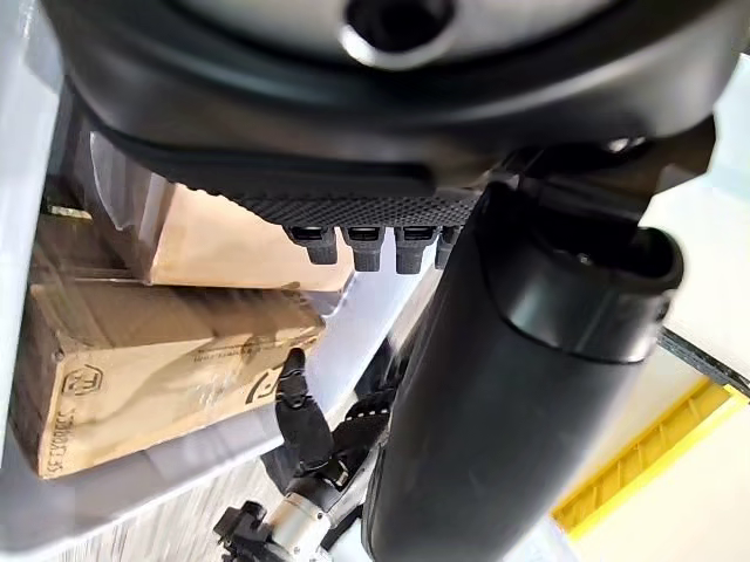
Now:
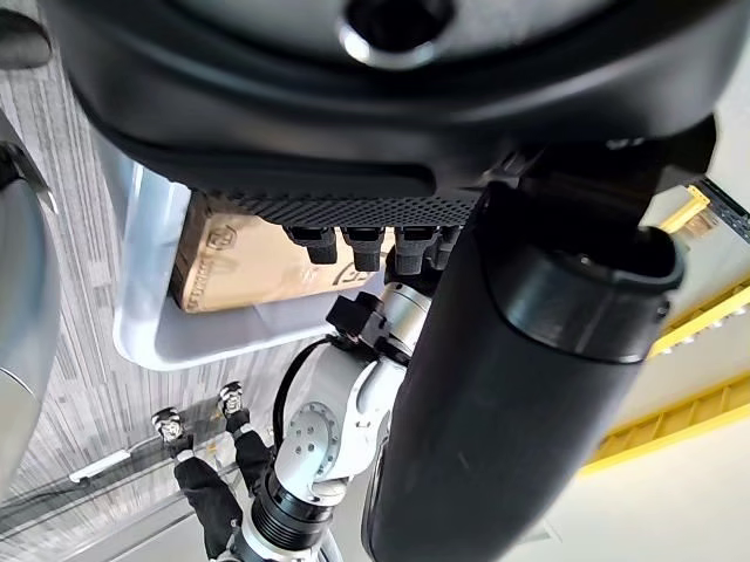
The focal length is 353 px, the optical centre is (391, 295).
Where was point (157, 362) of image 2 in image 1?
[3, 557]
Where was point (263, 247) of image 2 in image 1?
[142, 380]
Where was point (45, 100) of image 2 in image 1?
out of view
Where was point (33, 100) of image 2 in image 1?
out of view
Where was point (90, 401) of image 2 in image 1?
out of view
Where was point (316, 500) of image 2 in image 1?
out of view
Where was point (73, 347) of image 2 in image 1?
out of view
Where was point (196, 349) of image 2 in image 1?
[58, 529]
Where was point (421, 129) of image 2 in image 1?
on the gripper
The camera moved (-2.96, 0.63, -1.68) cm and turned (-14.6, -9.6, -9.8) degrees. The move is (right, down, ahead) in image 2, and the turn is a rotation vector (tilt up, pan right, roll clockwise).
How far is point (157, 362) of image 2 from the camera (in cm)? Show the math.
Match in image 1: (3, 557)
Lens distortion: too large to triangulate
Depth by eye ≈ 31.4 cm
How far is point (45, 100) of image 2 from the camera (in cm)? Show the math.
Match in image 1: out of view, so can't triangulate
Depth by eye ≈ 51.5 cm
